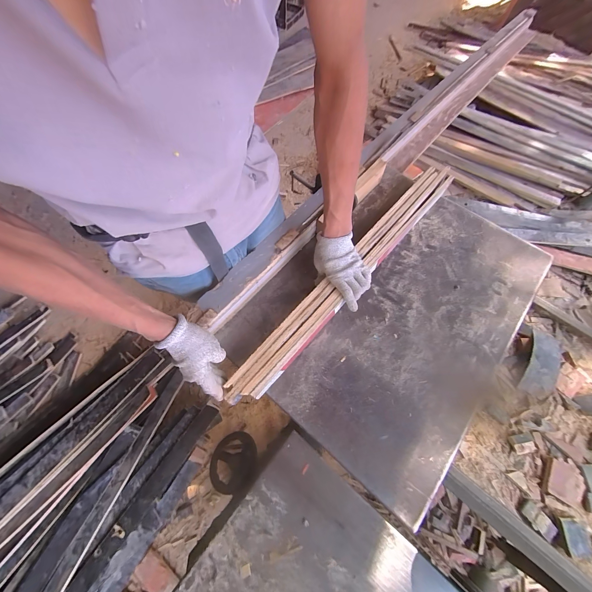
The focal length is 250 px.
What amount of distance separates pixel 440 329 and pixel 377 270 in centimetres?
19.8

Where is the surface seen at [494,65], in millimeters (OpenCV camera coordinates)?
(846, -984, 1083)

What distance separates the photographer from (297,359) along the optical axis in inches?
21.17

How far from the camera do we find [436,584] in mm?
394

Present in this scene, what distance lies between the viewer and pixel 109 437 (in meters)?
0.98

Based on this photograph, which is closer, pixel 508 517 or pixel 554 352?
pixel 508 517

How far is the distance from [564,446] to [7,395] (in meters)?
1.92

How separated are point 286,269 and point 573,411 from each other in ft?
2.36

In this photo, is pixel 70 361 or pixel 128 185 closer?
pixel 128 185

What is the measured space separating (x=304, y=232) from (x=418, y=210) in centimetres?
31.6

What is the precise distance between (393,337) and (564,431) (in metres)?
0.41

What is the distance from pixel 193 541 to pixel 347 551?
93.1cm

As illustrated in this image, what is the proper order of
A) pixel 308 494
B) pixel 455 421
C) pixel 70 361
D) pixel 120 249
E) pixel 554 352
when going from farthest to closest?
pixel 70 361 → pixel 554 352 → pixel 455 421 → pixel 308 494 → pixel 120 249

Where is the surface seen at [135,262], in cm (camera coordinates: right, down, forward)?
(-24.9, -5.3, 39.4)

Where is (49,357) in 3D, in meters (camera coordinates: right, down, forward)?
(-1.172, 0.290, 1.204)

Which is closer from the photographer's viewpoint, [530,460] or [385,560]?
[385,560]

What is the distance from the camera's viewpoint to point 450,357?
1.811 feet

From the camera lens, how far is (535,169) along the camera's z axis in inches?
68.35

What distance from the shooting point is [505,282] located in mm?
638

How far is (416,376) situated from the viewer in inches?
20.80

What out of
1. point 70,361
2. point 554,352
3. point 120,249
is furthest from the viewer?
point 70,361

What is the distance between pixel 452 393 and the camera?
1.674 ft

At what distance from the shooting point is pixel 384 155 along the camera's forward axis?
72.5 centimetres
